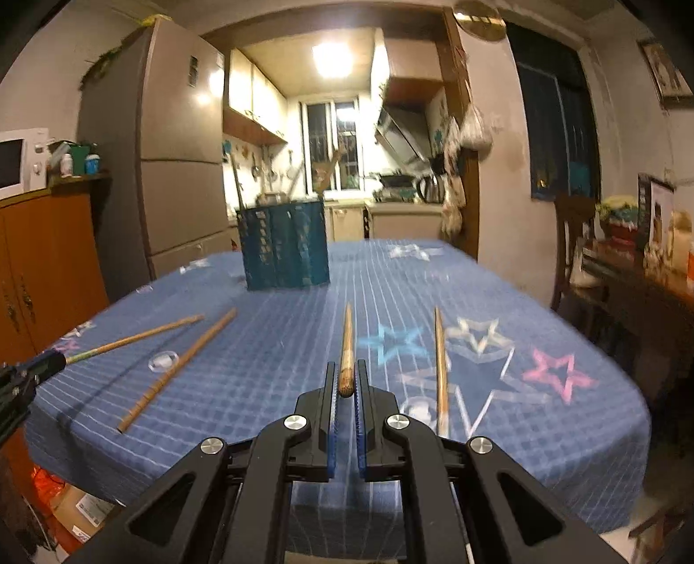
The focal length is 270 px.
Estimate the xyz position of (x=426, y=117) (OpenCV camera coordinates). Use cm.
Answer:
(67.0, -140.4, 195.1)

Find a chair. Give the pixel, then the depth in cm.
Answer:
[571, 243], 124.2 cm

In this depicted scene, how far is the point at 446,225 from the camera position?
1.460m

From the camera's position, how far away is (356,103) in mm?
3095

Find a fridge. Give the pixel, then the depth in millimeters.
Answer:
[181, 141], 855 millimeters

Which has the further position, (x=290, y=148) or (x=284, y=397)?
(x=290, y=148)

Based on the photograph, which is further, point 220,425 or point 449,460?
point 220,425

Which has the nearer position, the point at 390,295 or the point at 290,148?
the point at 390,295

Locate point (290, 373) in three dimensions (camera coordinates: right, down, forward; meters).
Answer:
(-0.047, 0.076, 0.216)

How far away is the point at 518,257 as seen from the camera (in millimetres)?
1362

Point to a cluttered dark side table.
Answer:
(646, 282)

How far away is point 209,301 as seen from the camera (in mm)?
399

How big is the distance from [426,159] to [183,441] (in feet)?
7.629

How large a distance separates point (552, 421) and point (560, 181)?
6.082 feet

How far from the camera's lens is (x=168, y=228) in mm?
854

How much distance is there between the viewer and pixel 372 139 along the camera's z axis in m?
3.200

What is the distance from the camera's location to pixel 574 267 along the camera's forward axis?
1.216m

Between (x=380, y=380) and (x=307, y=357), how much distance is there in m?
0.074

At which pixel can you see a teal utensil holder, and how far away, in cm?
(283, 245), 40.5 cm

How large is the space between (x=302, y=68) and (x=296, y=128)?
0.997 meters

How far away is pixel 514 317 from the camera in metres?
0.277

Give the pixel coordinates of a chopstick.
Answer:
(346, 341)
